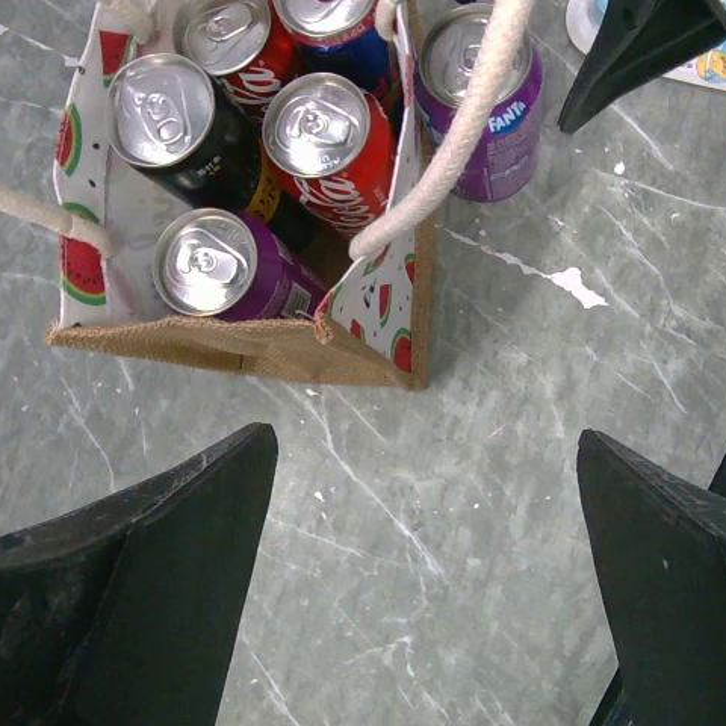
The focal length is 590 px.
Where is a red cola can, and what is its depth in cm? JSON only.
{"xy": [330, 139], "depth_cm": 28.3}
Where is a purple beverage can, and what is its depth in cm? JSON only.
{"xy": [501, 167], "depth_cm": 33.2}
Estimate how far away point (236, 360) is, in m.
0.382
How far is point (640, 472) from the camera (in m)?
0.114
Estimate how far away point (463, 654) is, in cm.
36.2
